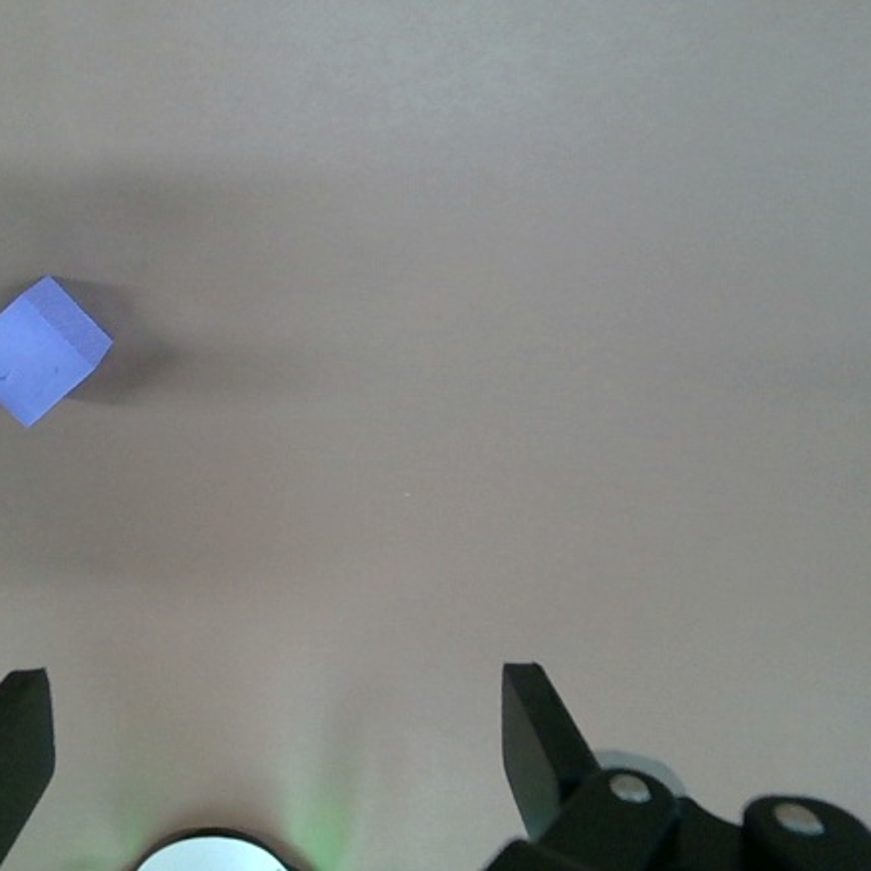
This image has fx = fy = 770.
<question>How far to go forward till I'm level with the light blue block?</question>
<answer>29.8 cm</answer>
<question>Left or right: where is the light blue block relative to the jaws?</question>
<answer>Left</answer>
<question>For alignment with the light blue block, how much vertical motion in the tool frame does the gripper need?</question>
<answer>Up by 5.6 cm</answer>
